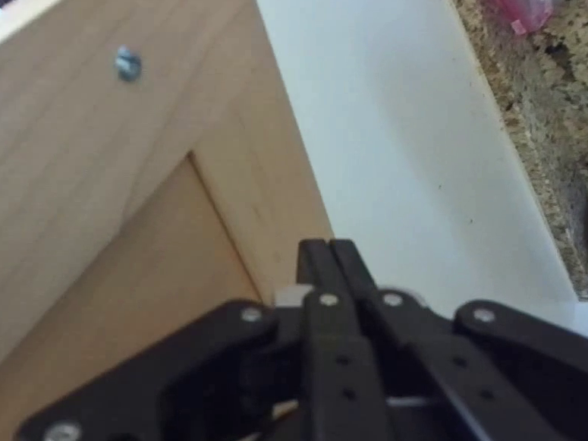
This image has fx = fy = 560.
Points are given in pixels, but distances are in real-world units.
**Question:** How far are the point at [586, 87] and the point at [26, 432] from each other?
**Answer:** 750 mm or so.

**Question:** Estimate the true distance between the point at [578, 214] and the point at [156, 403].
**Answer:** Around 768 mm, point to point.

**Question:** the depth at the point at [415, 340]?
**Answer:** The camera is 109 mm from the point at [415, 340].

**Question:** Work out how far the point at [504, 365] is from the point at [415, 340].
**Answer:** They're about 22 mm apart.

